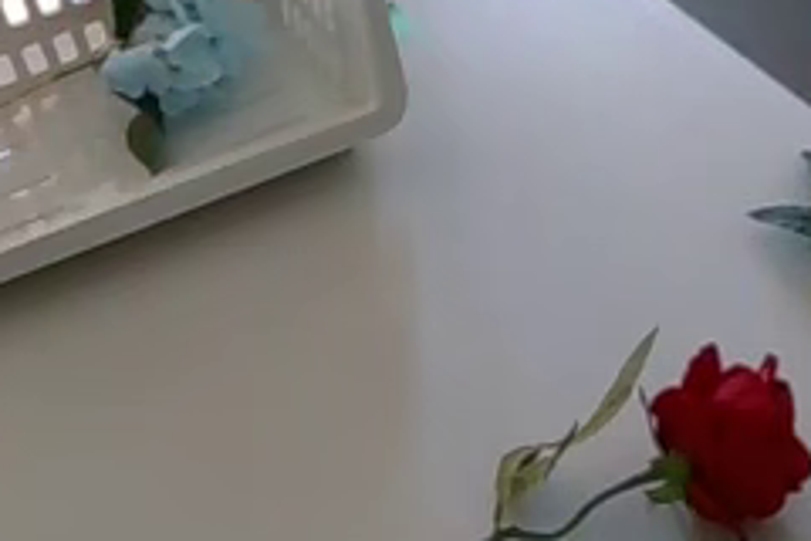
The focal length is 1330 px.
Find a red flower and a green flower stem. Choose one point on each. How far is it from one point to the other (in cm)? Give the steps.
Red flower: pixel (721, 444), depth ~ 58.6 cm
Green flower stem: pixel (636, 481), depth ~ 63.8 cm
Difference across the image ~ 3.3 cm
Depth difference = 63.8 - 58.6 = 5.2 cm
Total distance = sqrt(difference across the image**2 + depth difference**2) = sqrt(3.3**2 + 5.2**2) = 6.2 cm
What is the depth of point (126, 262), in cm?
86.3
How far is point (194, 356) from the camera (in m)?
0.79
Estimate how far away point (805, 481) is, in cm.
59.6
